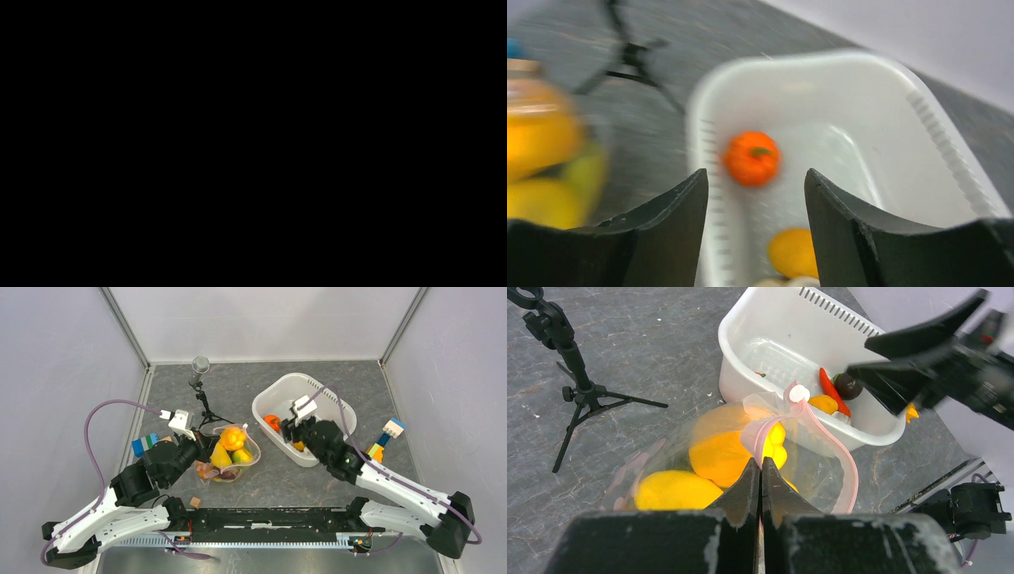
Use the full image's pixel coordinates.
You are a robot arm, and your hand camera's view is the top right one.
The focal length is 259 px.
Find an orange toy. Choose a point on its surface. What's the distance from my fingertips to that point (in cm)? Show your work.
Where the fingertips would meet: pixel (756, 173), depth ≈ 15.0 cm
Orange toy: pixel (752, 158), depth ≈ 35.1 cm
Forward = object depth − fingertip depth = 35.1 − 15.0 = 20.1 cm
Right of the fingertips ≈ -0.8 cm
Down from the fingertips ≈ 0.3 cm
Total distance = √(forward² + right² + down²) = √(20.1² + (-0.8)² + 0.3²) = 20.1 cm
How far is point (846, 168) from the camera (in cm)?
41.5
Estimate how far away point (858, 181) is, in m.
0.407
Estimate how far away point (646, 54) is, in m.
0.497
